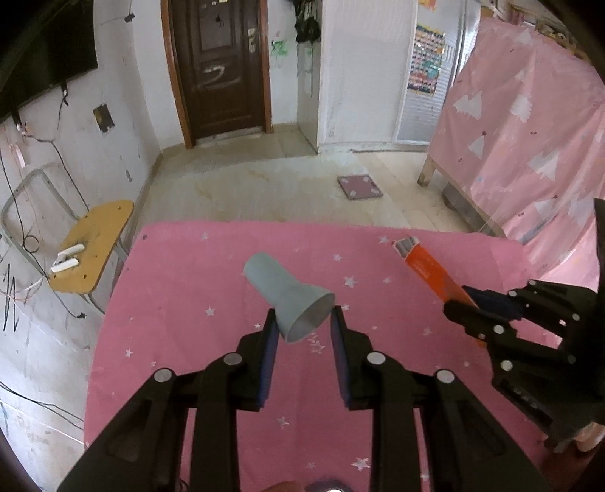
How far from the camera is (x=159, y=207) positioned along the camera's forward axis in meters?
1.407

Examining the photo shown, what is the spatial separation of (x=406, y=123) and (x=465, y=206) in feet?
3.318

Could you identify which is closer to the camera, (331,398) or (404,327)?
(331,398)

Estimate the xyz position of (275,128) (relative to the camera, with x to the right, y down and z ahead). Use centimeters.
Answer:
(-28.6, -131.9, 208.3)

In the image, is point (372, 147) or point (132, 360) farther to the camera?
point (372, 147)

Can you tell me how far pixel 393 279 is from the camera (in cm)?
22.2

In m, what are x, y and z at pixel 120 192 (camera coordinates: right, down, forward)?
(-1.176, -0.420, 1.100)

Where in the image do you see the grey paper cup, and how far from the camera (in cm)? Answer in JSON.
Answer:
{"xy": [289, 299], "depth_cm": 10.1}

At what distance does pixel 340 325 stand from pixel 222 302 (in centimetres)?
14.0

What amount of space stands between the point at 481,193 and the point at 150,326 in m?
1.566

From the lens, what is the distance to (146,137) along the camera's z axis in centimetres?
150.0

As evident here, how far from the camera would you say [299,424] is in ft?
0.469

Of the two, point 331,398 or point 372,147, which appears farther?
point 372,147

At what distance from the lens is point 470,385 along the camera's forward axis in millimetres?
151

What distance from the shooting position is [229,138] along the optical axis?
1993 mm

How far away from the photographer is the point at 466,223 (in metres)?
1.350

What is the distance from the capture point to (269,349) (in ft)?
0.289

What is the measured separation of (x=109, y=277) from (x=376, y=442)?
130.8 centimetres
